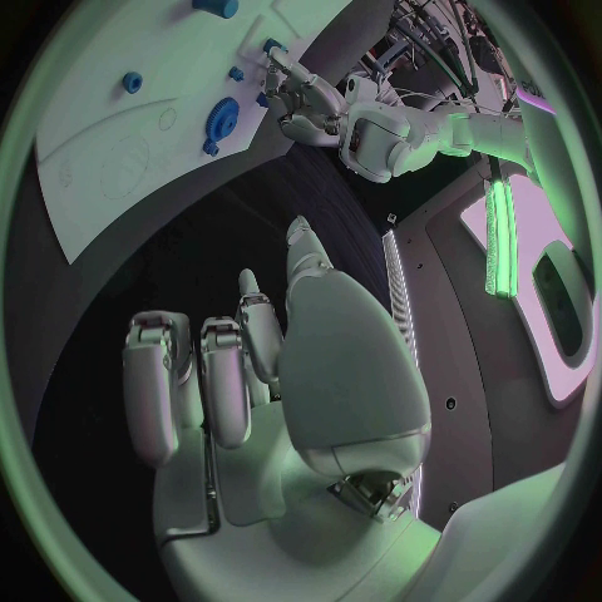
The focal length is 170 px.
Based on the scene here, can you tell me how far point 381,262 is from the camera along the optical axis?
2.082 m

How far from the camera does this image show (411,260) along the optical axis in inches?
76.59

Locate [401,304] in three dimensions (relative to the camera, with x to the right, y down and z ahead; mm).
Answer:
(1219, 25, 1719)

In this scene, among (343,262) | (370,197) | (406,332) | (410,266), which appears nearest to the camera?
(343,262)

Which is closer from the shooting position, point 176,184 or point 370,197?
point 176,184

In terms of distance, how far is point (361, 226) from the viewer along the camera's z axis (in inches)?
77.14

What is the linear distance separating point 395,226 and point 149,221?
3.230 m

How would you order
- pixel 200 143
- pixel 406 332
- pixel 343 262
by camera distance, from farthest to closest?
pixel 406 332 > pixel 343 262 > pixel 200 143

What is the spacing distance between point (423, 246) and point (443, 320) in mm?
1021

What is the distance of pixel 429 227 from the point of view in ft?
6.329

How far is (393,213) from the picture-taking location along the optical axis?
2468 millimetres

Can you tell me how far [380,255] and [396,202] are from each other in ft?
3.180

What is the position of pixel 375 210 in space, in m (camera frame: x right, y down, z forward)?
(1.336, -1.229, 2.493)

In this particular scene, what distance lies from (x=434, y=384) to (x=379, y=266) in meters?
1.239

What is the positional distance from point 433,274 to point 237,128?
2.191m

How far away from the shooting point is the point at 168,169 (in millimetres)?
171

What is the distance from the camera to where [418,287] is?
5.491ft

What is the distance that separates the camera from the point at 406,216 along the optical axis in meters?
2.429

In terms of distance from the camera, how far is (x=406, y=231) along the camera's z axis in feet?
7.491

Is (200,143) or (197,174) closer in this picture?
(200,143)

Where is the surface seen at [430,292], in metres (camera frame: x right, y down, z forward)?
(1.491, -0.076, 1.517)

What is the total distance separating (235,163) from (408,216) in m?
3.090

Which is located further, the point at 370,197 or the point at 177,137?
the point at 370,197
